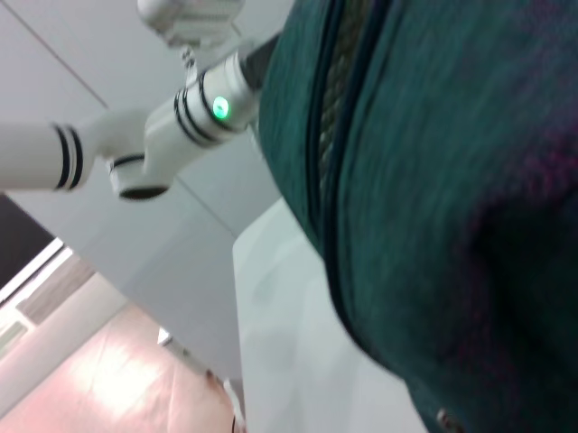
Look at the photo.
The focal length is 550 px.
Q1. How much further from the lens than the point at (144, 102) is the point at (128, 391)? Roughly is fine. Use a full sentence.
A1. The front-to-back separation from the point at (144, 102) back to the point at (128, 391) is 0.9 m.

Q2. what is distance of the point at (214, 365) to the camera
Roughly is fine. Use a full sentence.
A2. The range from the camera to the point at (214, 365) is 1.6 m.

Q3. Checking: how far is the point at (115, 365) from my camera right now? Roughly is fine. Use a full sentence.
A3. Seen from the camera, the point at (115, 365) lies at a depth of 2.5 m.

